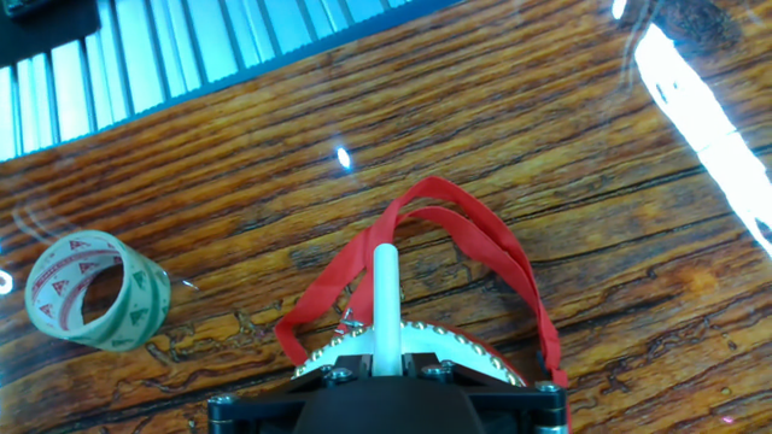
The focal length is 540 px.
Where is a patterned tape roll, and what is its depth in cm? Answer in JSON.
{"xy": [89, 251], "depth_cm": 45.8}
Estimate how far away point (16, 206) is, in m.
0.530
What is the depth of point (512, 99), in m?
0.500
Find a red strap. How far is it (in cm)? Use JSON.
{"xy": [484, 236], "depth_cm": 43.7}
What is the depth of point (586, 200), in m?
0.454
